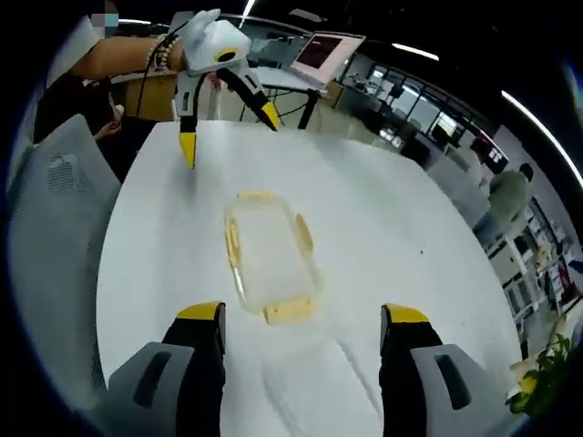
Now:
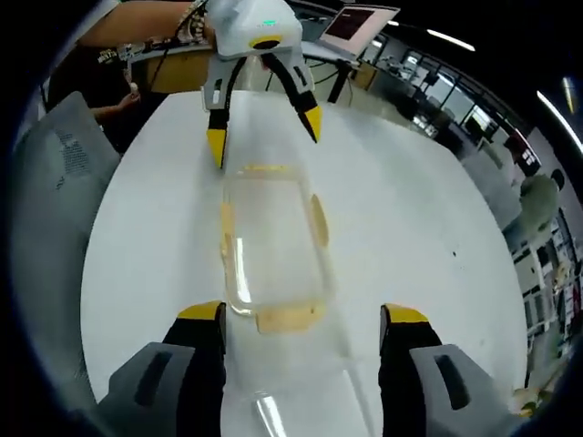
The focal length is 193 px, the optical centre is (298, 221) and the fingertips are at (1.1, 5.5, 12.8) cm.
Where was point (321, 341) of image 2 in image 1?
[318, 327]
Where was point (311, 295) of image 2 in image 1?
[305, 291]
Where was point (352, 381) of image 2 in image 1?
[348, 357]
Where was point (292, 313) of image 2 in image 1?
[293, 305]
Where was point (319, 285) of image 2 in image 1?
[310, 283]
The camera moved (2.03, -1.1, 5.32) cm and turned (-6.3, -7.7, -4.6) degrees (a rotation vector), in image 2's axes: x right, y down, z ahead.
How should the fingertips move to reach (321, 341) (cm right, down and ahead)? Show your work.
Same point in image 1: (318, 327)
Lens distortion: too large to triangulate
Depth by eye ≈ 15.9 cm
Right of the camera ≈ 2.1 cm
Down from the camera ≈ 11.5 cm
From the fingertips = (right, down, depth) - fingertips = (2.1, 11.5, 15.9) - (1.1, 5.5, 12.8) = (1.0, 6.0, 3.1) cm
Between the fingers? no
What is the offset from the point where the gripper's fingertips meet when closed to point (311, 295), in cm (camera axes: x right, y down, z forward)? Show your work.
Same point in image 1: (305, 291)
Lens distortion: small
With the camera's turn undone = (305, 291) rotated by (6.3, 7.7, 4.6) degrees = (326, 270)
Shift in y = 270 - 295 = -25 px
Pixels from centre = 270 - 221 = 49 px
Depth = (focal length · move down - pixels from centre · move ahead) / shift = (193 · (-1.1) - 49 · 5.32) / (-25) = (-212.3 - 260.68) / (-25) = -472.98 / (-25) = 18.9 cm
Right of the camera ≈ 1.4 cm
Down from the camera ≈ 7.6 cm
From the fingertips = (right, down, depth) - fingertips = (1.4, 7.6, 18.9) - (1.1, 5.5, 12.8) = (0.3, 2.1, 6.1) cm
Between the fingers? no
